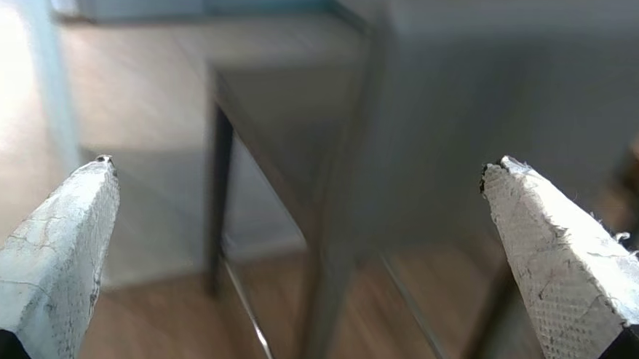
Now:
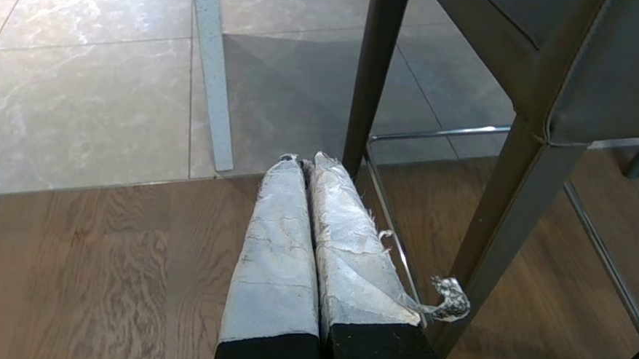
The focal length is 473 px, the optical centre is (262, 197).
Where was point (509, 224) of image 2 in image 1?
[316, 322]
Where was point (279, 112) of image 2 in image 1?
[143, 218]
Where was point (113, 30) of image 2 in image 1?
out of view
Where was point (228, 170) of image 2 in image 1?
[99, 281]
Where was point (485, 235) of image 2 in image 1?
[304, 330]
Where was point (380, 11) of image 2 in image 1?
[214, 146]
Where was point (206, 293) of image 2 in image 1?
out of view
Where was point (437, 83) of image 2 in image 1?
hidden
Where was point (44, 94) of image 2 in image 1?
out of view
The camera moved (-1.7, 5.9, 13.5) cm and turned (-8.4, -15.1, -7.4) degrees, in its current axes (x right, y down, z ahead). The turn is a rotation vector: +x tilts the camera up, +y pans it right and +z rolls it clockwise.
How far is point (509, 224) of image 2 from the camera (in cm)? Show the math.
In image 1: (316, 322)
Lens distortion: small
Corrected for the turn = (316, 322) rotated by (8.4, 15.1, 7.4) degrees = (432, 270)
Disparity in x = 432 − 509 = -77 px
Pixels from centre = 432 − 262 = 170 px
Depth = (focal length × move right − pixels from centre × move ahead) ÷ disparity = (473 × (-1.7) − 170 × 13.5) ÷ (-77) = (-804.1 − 2295) ÷ (-77) = -3099.1 ÷ (-77) = 40.2 cm
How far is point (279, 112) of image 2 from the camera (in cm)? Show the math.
In image 1: (143, 218)
Lens distortion: small
Corrected for the turn = (143, 218) rotated by (8.4, 15.1, 7.4) degrees = (272, 141)
Disparity in y = 141 − 112 = 29 px
Pixels from centre = 141 − 197 = -56 px
Depth = (focal length × move down − pixels from centre × move ahead) ÷ disparity = (473 × 5.9 − (-56) × 13.5) ÷ 29 = (2790.7 − (-756)) ÷ 29 = 3546.7 ÷ 29 = 122.3 cm
